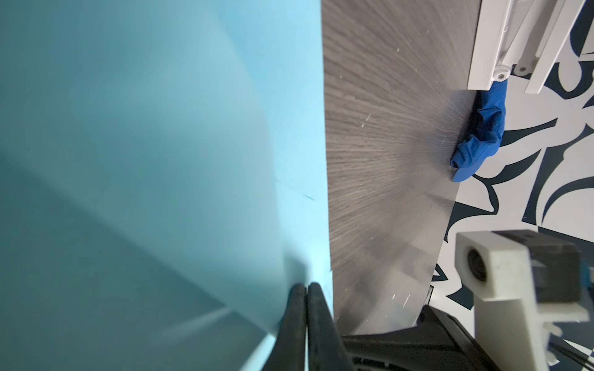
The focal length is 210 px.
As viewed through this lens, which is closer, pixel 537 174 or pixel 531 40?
pixel 531 40

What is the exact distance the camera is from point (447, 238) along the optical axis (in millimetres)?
595

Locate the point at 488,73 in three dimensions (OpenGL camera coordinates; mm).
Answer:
(227, 120, -255)

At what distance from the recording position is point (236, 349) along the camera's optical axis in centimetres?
7.4

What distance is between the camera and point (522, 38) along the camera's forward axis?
0.227 meters

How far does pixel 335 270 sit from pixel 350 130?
0.075m

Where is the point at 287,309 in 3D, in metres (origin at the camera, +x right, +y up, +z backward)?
(-0.006, -0.045, -0.076)

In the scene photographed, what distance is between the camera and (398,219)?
0.192 meters

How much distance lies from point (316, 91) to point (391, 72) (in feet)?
0.204

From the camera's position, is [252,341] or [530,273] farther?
[530,273]

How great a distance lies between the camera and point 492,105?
336mm

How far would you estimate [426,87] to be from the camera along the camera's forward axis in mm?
159

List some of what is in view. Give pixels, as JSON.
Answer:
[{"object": "paper", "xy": [161, 144]}]

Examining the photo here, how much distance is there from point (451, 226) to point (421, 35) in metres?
0.611

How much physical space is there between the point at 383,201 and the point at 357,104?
0.081 metres

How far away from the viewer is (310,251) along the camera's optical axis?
0.094 metres

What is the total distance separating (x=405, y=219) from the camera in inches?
8.21

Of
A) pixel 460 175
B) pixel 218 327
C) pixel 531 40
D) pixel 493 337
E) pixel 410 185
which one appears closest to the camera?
pixel 218 327
